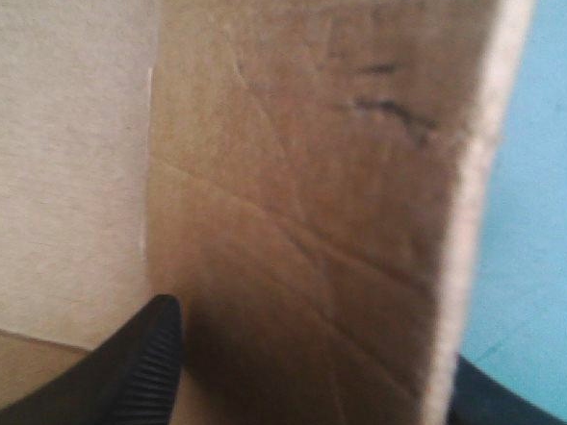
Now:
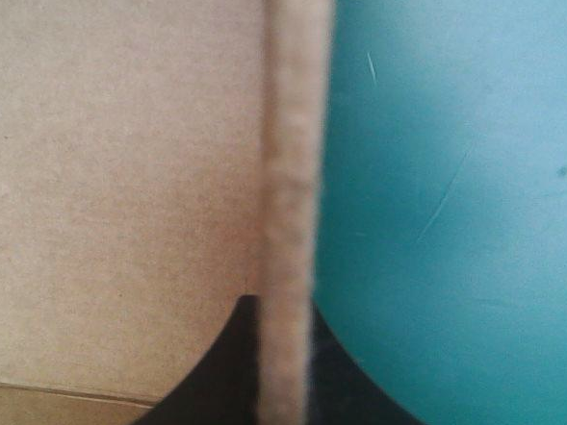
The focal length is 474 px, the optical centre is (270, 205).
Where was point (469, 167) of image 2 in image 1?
[526, 337]
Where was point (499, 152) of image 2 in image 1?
[561, 333]
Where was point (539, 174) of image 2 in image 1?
out of view
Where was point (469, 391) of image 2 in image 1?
out of view
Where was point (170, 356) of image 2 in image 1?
hidden
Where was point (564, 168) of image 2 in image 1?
out of view
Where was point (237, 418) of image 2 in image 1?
on the gripper
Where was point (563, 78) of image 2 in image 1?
out of view
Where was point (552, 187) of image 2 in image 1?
out of view
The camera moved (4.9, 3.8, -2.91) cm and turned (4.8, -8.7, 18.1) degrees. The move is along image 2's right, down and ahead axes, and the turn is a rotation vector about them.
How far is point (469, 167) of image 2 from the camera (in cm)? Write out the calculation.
Same point in image 1: (526, 337)
Lens distortion: small
Without the rotation = (526, 337) rotated by (-4.8, 8.7, -18.1) degrees = (675, 286)
Parallax in x = 675 - 469 = 206 px
Pixels from centre = 675 - 270 = 405 px
Depth = (focal length * move right - pixels from centre * move ahead) / parallax = (474 * 4.9 - 405 * (-2.91)) / 206 = (2322.6 - (-1178.55)) / 206 = 3501.15 / 206 = 17.0 cm
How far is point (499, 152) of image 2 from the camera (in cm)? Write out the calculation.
Same point in image 1: (561, 333)
Lens distortion: small
Without the rotation = (561, 333) rotated by (-4.8, 8.7, -18.1) degrees = (715, 270)
Parallax in x = 715 - 499 = 216 px
Pixels from centre = 715 - 270 = 445 px
Depth = (focal length * move right - pixels from centre * move ahead) / parallax = (474 * 4.9 - 445 * (-2.91)) / 216 = (2322.6 - (-1294.95)) / 216 = 3617.55 / 216 = 16.7 cm
